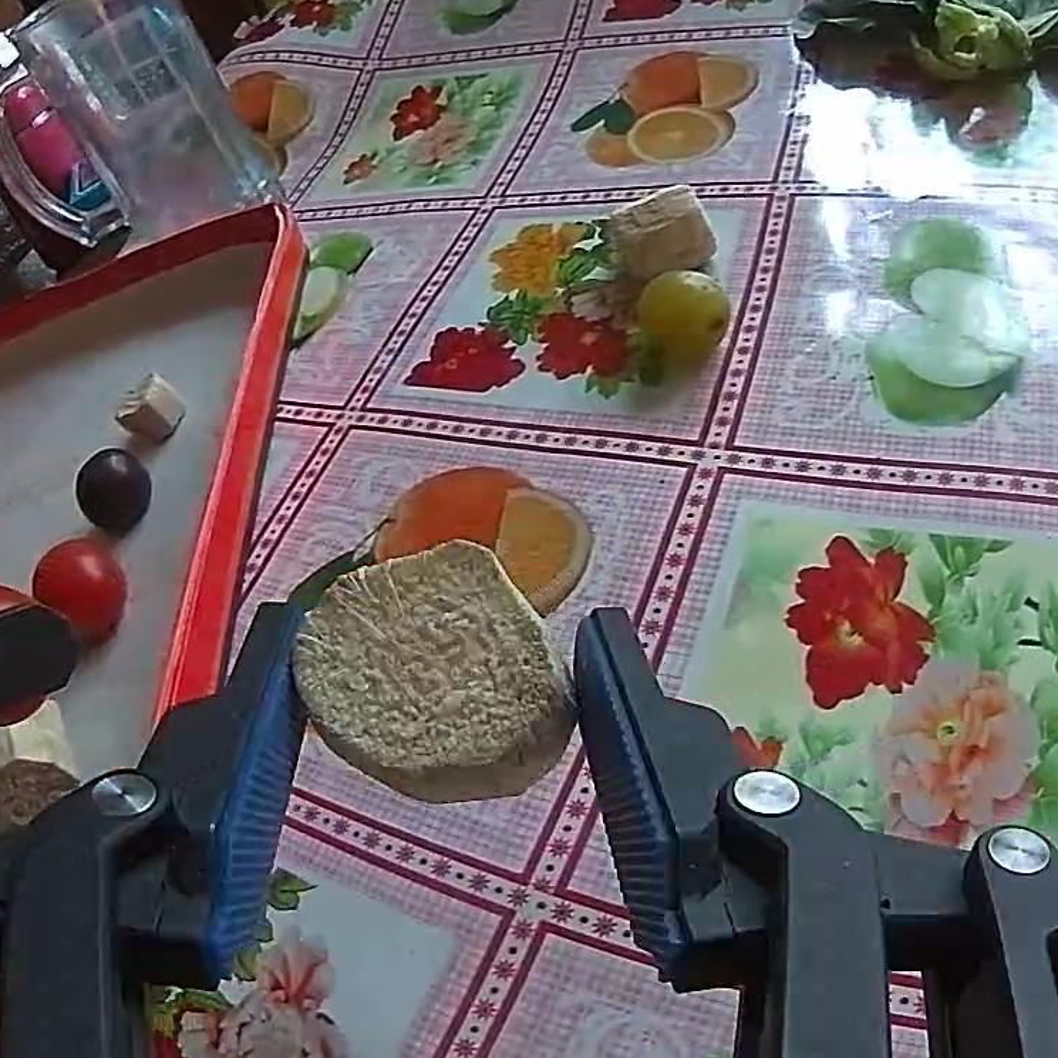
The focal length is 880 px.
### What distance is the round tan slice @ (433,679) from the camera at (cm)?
It's 11.3 cm away.

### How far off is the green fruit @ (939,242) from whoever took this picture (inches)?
It's about 9.6 in away.

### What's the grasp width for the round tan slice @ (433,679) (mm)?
33 mm

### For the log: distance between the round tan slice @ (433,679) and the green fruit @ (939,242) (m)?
approx 0.224 m

